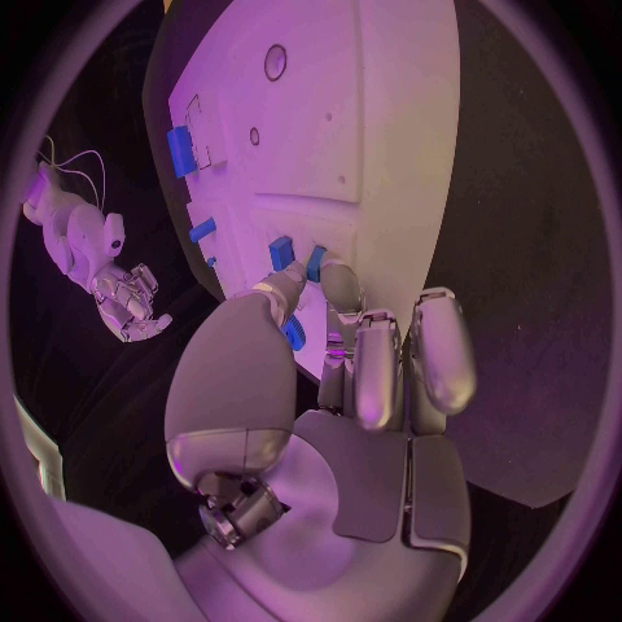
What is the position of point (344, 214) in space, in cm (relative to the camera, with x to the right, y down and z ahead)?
(2.0, -5.3, 11.5)

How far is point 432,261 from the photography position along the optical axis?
0.10 m

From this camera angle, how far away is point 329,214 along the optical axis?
12.1cm

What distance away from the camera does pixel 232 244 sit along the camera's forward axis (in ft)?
0.74

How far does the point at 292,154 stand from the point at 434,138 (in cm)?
9.0

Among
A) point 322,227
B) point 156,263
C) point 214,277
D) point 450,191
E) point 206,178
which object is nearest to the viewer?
point 450,191

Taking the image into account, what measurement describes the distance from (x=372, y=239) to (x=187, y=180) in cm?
32.6

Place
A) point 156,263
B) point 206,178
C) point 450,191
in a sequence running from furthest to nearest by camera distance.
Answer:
point 156,263
point 206,178
point 450,191

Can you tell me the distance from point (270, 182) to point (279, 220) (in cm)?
2.9

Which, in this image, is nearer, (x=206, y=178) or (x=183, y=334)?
(x=206, y=178)

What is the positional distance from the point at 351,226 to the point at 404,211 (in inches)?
1.47

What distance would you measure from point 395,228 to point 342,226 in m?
0.04

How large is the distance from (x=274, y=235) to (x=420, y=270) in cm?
12.7

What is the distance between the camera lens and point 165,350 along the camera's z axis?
27.00 inches

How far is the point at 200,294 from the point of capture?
2.930ft

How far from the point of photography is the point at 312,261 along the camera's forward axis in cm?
13.3

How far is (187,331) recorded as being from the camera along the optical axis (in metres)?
0.74

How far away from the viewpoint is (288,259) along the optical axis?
0.15 meters

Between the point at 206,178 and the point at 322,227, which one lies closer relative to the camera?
the point at 322,227

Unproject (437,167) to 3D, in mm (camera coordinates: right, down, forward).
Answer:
(62, -58, 66)

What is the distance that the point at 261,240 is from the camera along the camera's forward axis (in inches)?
6.98

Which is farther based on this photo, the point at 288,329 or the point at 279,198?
the point at 288,329

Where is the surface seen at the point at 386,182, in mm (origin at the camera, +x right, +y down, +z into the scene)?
(41, -59, 86)
